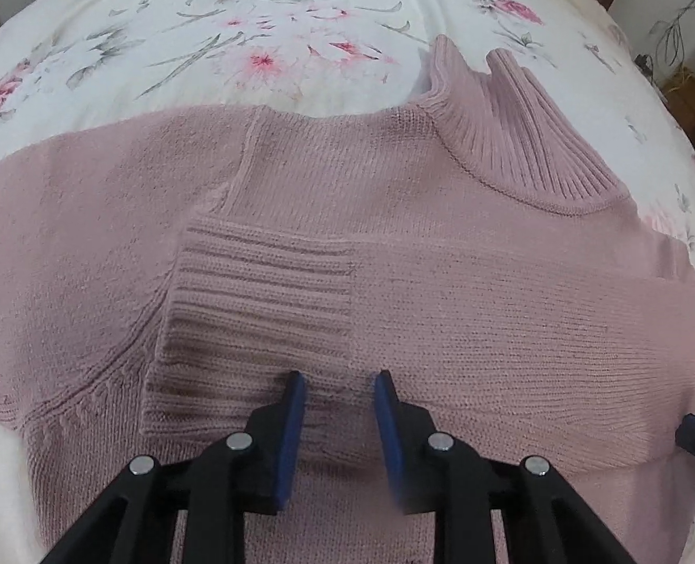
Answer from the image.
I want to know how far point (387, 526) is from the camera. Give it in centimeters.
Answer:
Around 9.0 centimetres.
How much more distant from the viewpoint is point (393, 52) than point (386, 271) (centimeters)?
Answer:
Point (393, 52) is farther by 7.1 centimetres.
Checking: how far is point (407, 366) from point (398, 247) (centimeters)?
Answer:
Around 4.9 centimetres.
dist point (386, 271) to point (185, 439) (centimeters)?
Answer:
Best guess: 9.8 centimetres.
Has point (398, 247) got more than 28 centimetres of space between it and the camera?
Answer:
no
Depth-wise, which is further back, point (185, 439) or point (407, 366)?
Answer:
Point (407, 366) is the more distant one.
